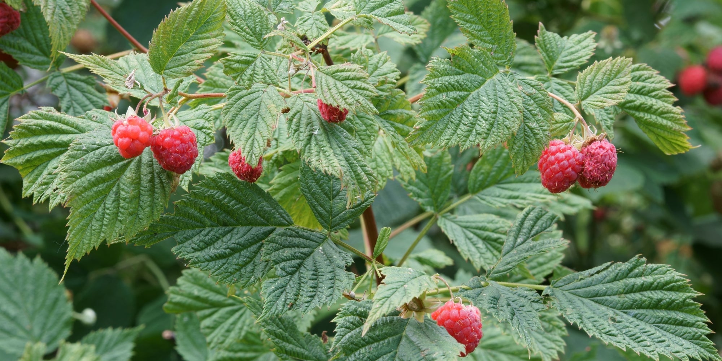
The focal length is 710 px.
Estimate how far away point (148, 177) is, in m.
0.26
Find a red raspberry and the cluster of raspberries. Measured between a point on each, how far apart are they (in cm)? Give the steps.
Red raspberry: pixel (460, 323), depth ~ 26.7 cm
Cluster of raspberries: pixel (577, 164), depth ~ 27.3 cm
Offset in the image plane ~ 7.5 cm
Depth offset = 27.3 - 26.7 = 0.6 cm
Total distance = sqrt(offset in the image plane**2 + depth offset**2) = sqrt(7.5**2 + 0.6**2) = 7.5 cm
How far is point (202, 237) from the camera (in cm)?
27.8
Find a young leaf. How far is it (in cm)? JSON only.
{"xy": [221, 229], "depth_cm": 28.2}
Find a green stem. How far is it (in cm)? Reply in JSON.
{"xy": [418, 239], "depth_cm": 33.7}
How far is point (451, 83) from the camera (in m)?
0.28
